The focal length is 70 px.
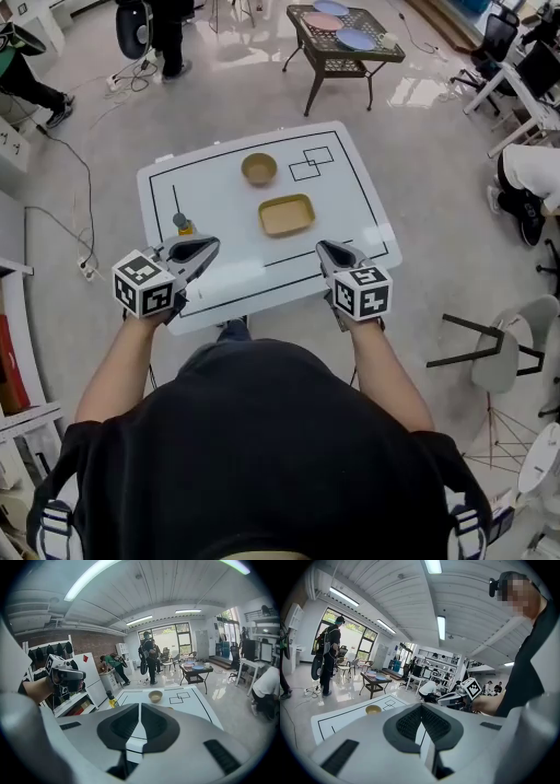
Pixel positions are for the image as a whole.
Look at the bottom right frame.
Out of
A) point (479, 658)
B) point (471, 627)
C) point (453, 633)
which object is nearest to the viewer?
point (471, 627)

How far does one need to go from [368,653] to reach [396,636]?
2321 millimetres

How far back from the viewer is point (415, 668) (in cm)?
281.1

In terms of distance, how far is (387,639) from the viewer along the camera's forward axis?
4.467 metres

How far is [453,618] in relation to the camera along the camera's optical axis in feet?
5.012

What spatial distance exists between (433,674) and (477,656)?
2.859m

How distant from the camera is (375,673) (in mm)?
1644

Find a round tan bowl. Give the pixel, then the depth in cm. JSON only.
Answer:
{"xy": [372, 709], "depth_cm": 41.6}

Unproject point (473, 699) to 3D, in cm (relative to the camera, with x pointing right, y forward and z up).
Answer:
(21.6, 21.7, -11.0)

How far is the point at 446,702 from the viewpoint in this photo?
0.257 meters

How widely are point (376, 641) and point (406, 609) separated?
318.6cm

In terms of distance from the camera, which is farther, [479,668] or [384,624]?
[479,668]

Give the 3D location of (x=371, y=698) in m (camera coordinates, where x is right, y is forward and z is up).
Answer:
(-1.110, 1.272, -0.609)

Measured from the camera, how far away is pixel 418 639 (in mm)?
4060

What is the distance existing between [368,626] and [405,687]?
13.940 feet

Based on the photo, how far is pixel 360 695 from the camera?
1.402 m

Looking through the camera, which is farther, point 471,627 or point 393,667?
point 393,667

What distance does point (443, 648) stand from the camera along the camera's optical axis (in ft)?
12.000
